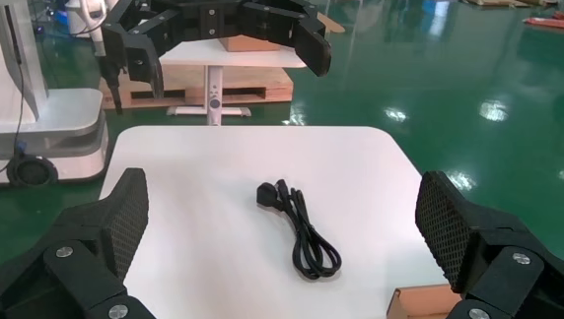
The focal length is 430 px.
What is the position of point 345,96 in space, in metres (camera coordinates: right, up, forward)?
(0.421, 0.420, 2.909)

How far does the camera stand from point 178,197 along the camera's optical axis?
2.407 ft

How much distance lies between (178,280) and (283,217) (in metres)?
0.197

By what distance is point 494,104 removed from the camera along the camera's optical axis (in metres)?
2.899

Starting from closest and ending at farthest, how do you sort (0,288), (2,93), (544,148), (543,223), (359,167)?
(0,288) < (359,167) < (2,93) < (543,223) < (544,148)

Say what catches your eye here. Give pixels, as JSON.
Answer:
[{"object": "coiled black power cord", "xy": [302, 232]}]

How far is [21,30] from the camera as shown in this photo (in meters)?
1.657

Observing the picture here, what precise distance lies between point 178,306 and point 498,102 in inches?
114.66

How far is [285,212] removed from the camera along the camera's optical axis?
2.314 feet

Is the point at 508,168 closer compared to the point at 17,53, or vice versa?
the point at 17,53

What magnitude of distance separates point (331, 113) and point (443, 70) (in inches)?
46.66

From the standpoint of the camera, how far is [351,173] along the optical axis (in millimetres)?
800

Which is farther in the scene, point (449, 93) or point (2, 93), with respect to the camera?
point (449, 93)

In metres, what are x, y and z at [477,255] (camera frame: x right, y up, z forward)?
(0.052, -0.026, 0.118)

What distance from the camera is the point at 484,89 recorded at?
3.099m

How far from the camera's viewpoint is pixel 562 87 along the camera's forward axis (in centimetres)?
317.0

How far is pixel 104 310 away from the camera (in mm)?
80

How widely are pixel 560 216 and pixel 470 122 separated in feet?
2.736
